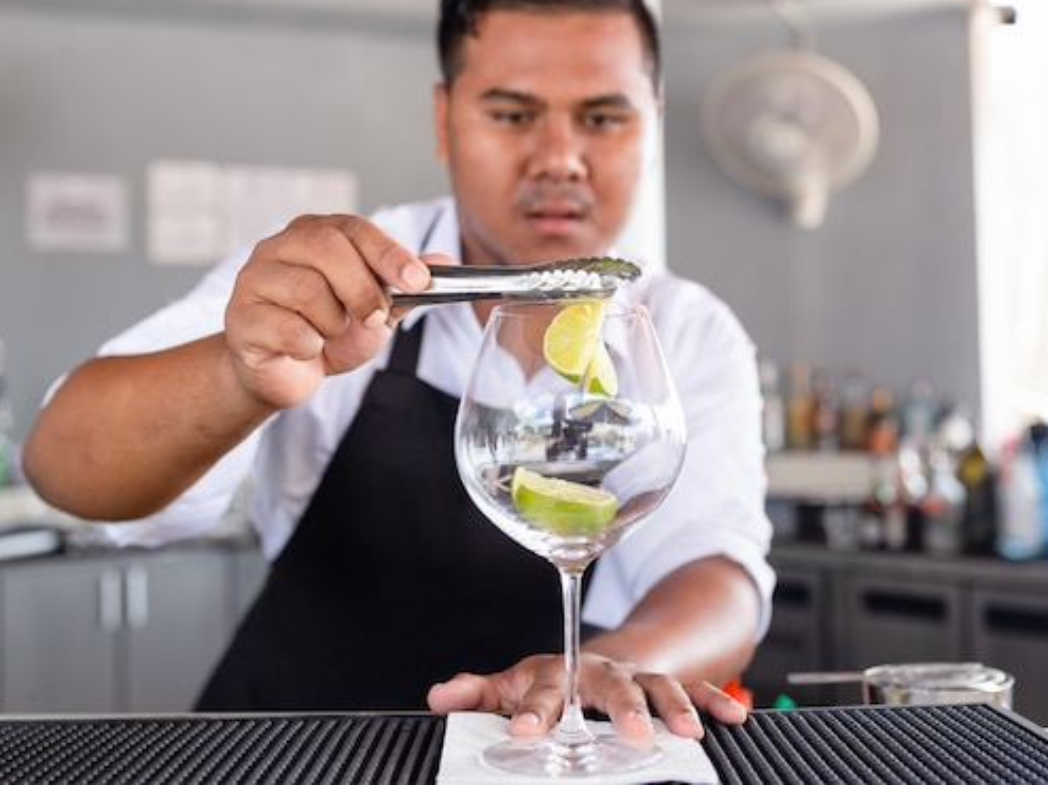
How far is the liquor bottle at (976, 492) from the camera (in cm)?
383.8
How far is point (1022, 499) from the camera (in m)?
3.676
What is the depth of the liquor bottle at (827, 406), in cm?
499.2
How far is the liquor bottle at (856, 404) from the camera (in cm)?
496.1
